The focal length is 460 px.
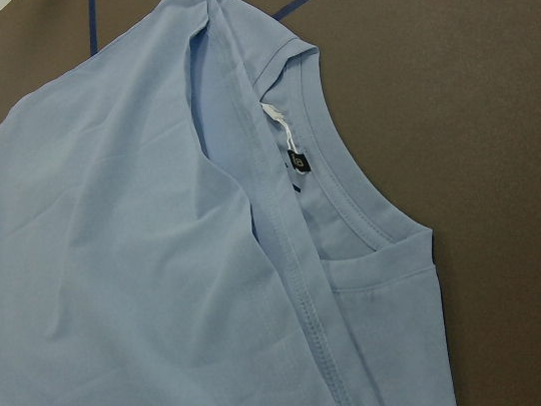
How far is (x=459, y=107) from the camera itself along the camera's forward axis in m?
0.256

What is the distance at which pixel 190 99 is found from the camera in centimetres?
37.1

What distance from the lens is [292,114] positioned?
1.038 ft

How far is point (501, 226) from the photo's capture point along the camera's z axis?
22.1 centimetres

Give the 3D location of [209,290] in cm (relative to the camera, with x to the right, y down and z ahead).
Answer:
(-3.8, 5.4, 29.0)

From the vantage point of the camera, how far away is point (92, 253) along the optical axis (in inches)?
14.16

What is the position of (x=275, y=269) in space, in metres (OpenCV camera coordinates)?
(0.003, 0.039, 0.272)

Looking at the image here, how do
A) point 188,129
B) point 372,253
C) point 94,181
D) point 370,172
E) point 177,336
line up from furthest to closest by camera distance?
point 94,181, point 188,129, point 177,336, point 370,172, point 372,253

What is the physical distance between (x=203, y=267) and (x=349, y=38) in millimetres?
184

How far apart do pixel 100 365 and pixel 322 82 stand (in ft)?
0.799

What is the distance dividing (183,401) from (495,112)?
0.775 feet

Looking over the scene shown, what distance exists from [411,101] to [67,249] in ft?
0.930

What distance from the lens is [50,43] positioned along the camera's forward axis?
0.566 metres

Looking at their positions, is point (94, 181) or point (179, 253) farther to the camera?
point (94, 181)

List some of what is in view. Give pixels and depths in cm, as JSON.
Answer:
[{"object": "neck label", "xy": [300, 164], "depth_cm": 29.2}]

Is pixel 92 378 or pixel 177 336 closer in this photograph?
pixel 177 336

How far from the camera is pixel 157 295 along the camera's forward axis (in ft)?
1.023

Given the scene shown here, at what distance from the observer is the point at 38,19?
0.613m
